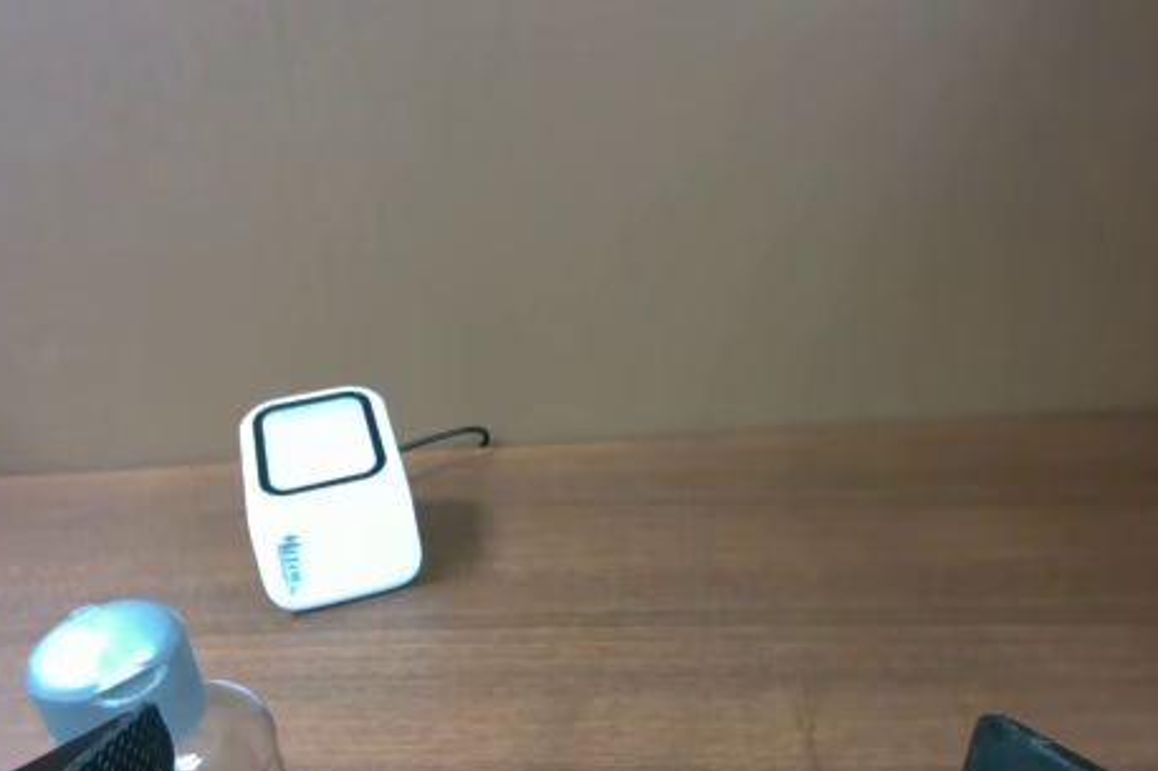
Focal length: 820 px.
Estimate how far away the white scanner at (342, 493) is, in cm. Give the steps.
Actual span: about 8.7 cm
Edge pixels: (248, 514), (406, 479)
Apparent span = sqrt((406 - 248)^2 + (514 - 479)^2) = 162 px
Distance = focal length * actual span / apparent span = 820 * 8.7 / 162 = 44.0 cm
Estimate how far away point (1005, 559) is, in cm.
44.3
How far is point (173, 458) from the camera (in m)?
0.67
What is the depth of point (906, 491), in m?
0.52
